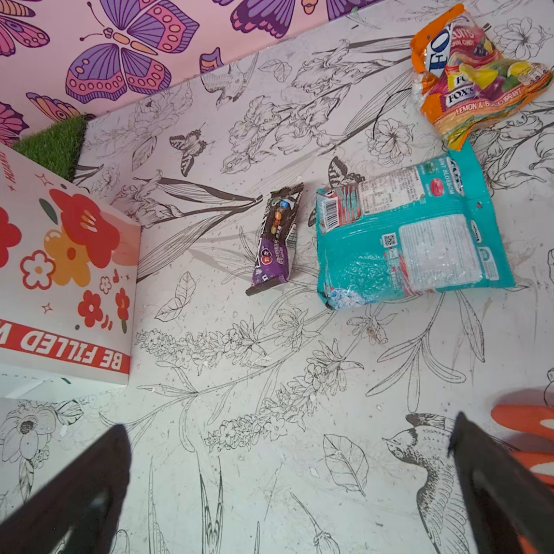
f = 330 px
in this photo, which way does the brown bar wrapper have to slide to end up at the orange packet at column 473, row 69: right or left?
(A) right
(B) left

(A) right

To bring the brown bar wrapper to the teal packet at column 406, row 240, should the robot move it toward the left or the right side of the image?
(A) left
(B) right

(B) right

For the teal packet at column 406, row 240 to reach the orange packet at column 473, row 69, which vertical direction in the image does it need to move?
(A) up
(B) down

(A) up

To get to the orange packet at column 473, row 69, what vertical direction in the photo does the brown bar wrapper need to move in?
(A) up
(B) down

(A) up

